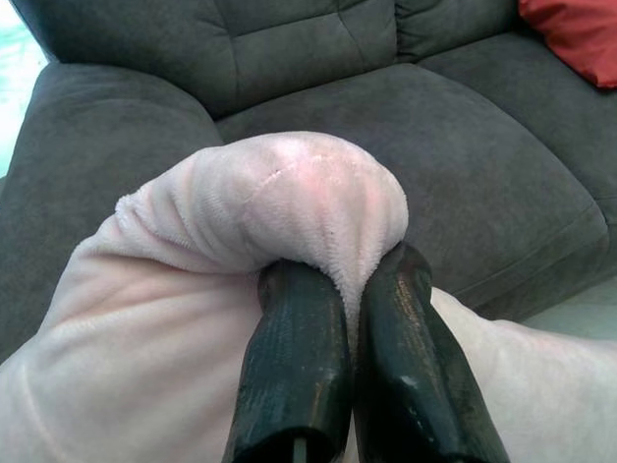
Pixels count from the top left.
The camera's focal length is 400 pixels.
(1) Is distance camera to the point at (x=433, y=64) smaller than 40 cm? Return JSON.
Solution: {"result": false}
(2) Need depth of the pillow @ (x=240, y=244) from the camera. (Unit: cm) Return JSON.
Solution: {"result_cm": 9.0}
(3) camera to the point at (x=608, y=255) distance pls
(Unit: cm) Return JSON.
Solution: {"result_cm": 60.7}
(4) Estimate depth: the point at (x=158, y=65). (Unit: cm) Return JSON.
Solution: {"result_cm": 65.9}
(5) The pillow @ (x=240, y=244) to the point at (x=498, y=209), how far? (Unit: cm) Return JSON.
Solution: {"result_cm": 52.0}
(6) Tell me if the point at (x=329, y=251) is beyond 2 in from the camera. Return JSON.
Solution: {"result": true}
